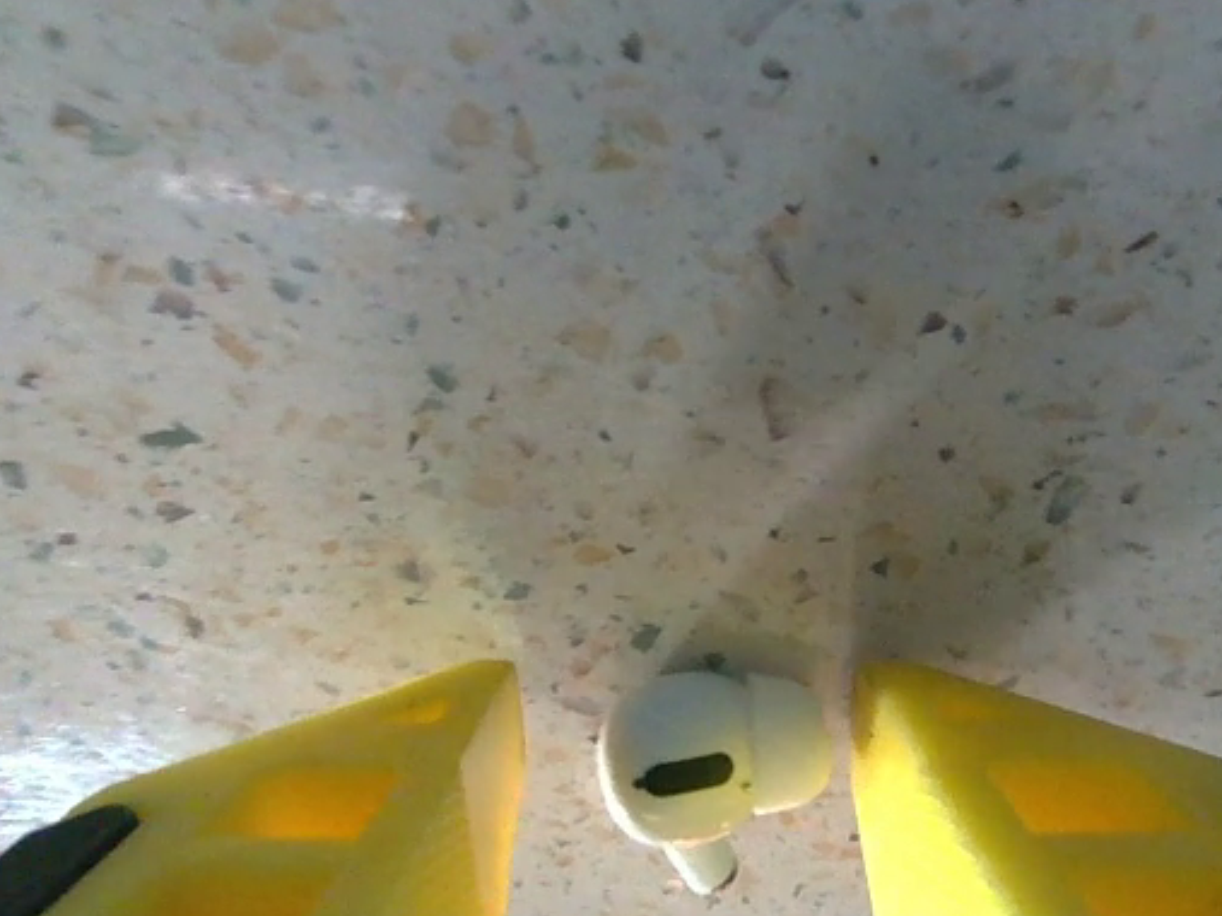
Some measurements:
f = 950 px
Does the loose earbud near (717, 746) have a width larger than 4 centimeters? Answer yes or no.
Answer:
No
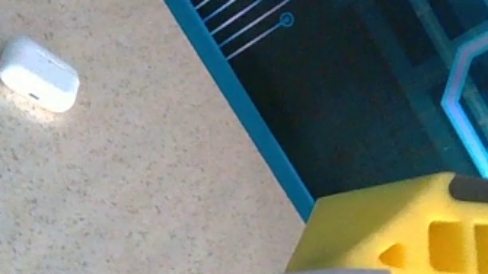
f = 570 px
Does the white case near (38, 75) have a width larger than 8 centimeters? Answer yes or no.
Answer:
No
